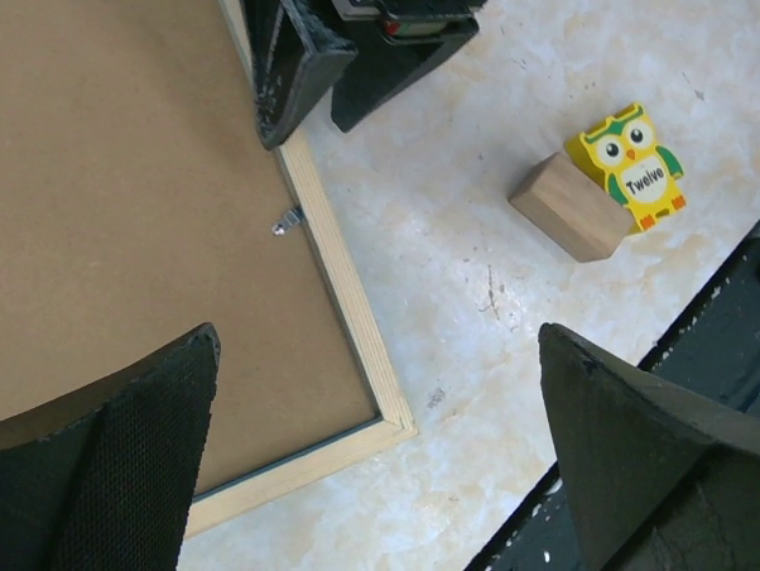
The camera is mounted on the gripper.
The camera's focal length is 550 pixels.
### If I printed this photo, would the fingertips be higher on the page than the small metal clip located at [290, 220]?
No.

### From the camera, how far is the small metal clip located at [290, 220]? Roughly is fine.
The camera's distance to the small metal clip located at [290, 220] comes out to 30 cm.

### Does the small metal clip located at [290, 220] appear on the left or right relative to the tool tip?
From the hand's current position, the small metal clip located at [290, 220] is to the left.

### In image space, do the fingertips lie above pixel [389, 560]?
Yes.

